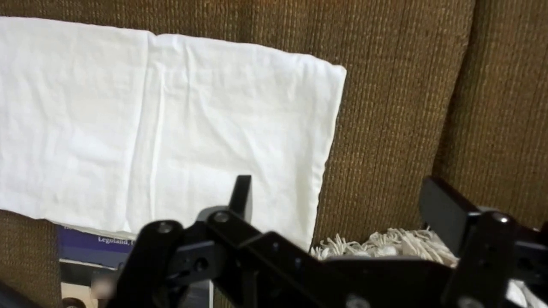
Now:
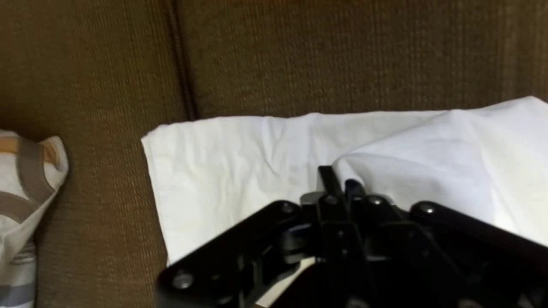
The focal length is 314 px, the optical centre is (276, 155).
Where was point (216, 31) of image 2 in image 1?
out of view
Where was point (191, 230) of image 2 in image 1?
out of view
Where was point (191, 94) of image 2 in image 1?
out of view
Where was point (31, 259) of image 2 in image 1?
out of view
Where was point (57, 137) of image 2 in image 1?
out of view
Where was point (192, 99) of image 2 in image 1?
out of view
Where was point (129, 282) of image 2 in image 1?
out of view
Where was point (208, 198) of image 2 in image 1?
out of view
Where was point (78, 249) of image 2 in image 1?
out of view
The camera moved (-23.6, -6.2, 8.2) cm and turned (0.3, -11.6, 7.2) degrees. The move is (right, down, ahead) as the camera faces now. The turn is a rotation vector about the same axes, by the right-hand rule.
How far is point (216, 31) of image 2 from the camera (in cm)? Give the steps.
In image 1: out of view, so can't triangulate
Estimated depth ≈ 27.0 cm
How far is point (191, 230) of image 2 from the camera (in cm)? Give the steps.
In image 1: out of view, so can't triangulate
Estimated depth ≈ 30.4 cm
